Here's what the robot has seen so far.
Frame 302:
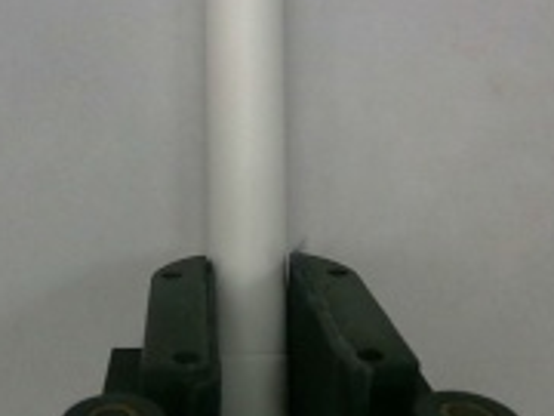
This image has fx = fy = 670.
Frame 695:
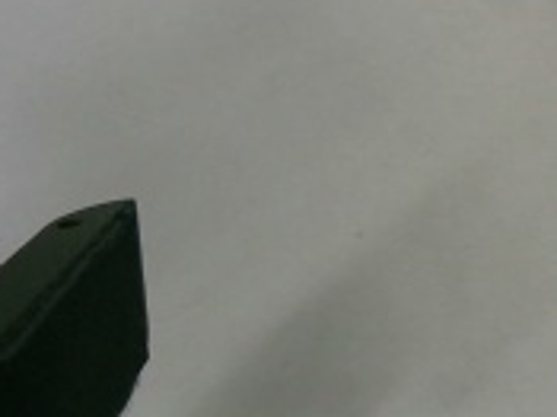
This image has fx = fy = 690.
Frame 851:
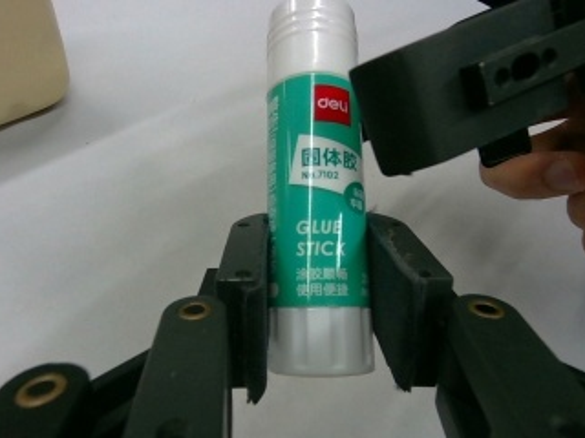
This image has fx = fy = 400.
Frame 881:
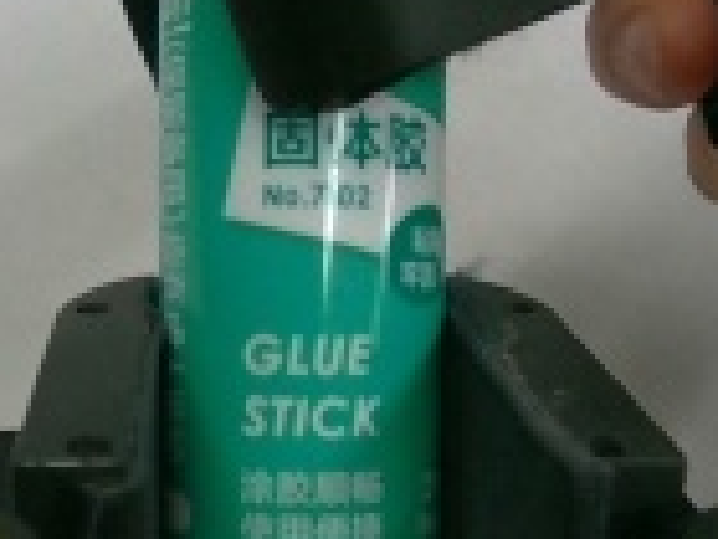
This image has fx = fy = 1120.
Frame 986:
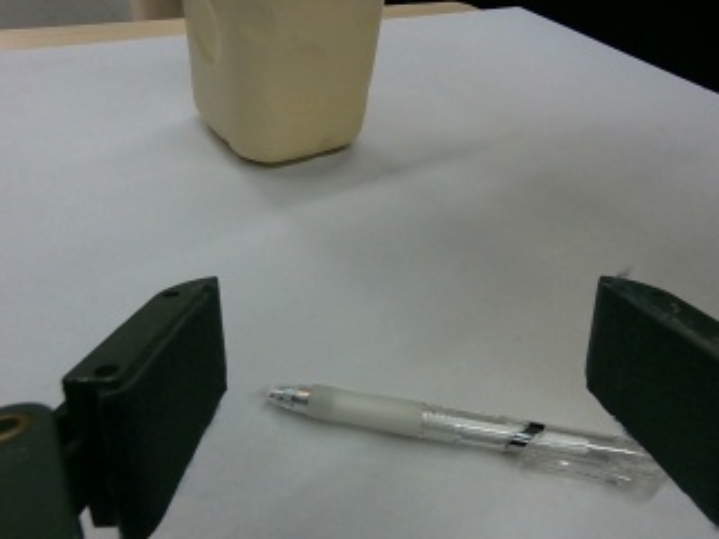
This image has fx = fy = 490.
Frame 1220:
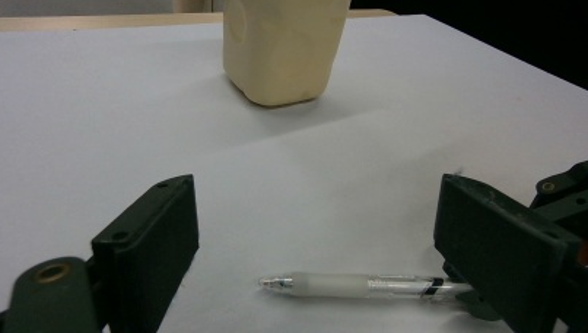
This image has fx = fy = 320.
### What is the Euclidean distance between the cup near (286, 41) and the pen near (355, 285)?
0.175 m

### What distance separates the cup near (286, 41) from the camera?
0.236 m

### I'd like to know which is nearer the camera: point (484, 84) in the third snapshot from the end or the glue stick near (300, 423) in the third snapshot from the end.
the glue stick near (300, 423) in the third snapshot from the end

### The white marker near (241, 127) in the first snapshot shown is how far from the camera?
0.094 m

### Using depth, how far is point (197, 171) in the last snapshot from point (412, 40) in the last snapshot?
0.440 m

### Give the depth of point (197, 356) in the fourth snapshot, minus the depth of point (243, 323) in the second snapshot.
-0.068 m

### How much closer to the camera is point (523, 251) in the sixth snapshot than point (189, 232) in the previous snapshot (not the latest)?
0.157 m

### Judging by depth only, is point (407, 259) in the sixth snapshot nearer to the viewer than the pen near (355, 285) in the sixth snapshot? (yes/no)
no

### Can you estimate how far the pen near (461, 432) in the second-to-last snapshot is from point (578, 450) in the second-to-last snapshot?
0.041 m

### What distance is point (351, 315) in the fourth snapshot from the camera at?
0.081 m

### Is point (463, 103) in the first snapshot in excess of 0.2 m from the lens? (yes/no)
no

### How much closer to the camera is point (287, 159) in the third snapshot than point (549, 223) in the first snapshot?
0.039 m

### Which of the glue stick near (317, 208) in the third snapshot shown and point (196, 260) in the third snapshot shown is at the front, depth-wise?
the glue stick near (317, 208) in the third snapshot shown

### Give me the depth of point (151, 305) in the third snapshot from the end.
0.093 m

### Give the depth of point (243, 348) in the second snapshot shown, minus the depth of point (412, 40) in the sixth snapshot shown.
-0.358 m

